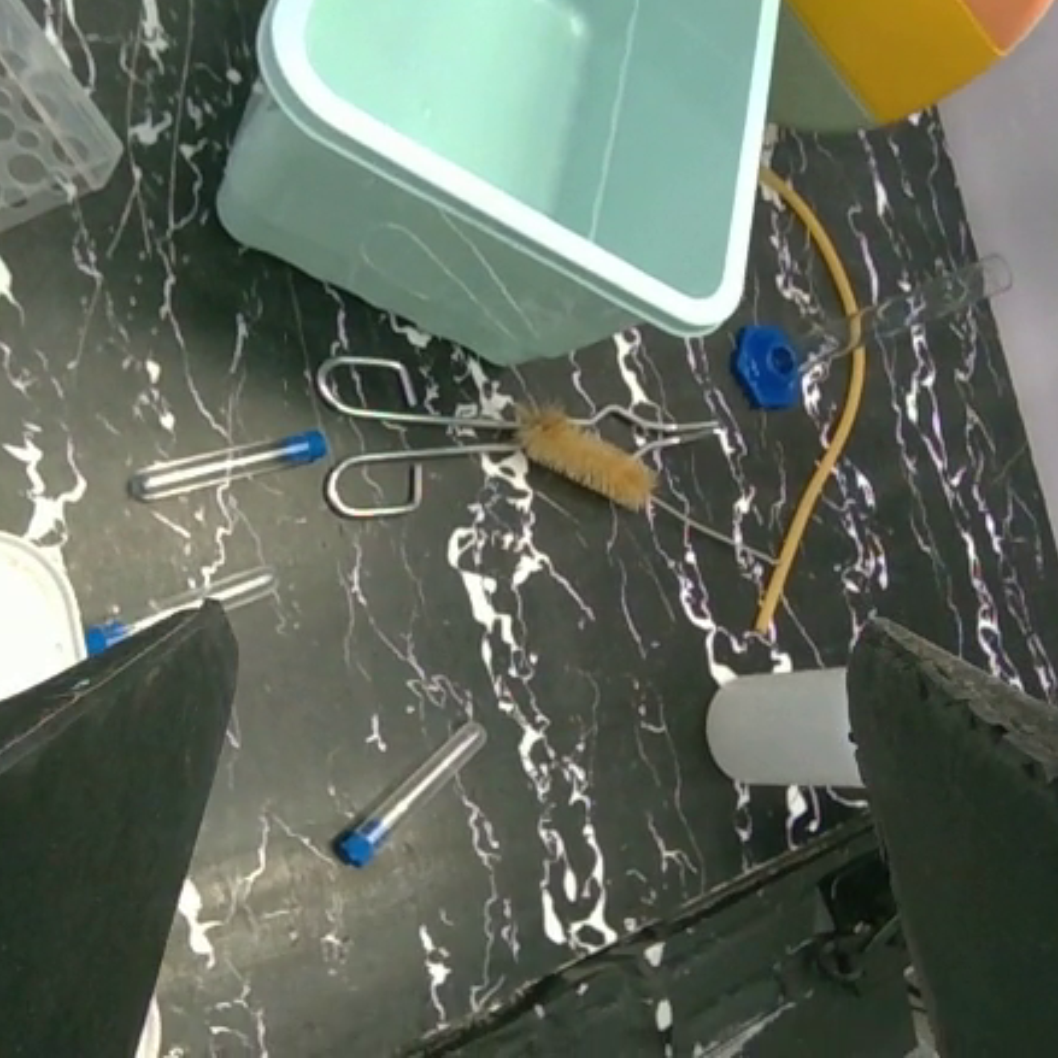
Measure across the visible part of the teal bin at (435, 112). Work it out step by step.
Actual size ≈ 22.6 cm
Edge pixels: (239, 132), (760, 132)
Size in pixels = 760 − 239 = 521 px
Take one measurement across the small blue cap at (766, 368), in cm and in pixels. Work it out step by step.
Actual size ≈ 5.3 cm
Edge pixels: (766, 326), (766, 408)
Size in pixels = 408 − 326 = 82 px
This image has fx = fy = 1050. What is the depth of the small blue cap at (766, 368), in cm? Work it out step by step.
Depth = focal length × actual size / size in pixels = 1050 × 5.3 / 82 = 67.9 cm
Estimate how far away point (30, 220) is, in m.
0.422
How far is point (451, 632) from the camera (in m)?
0.496
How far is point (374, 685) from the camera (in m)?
0.469
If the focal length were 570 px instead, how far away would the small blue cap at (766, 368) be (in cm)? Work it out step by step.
Depth = focal length × actual size / size in pixels = 570 × 5.3 / 82 = 36.8 cm
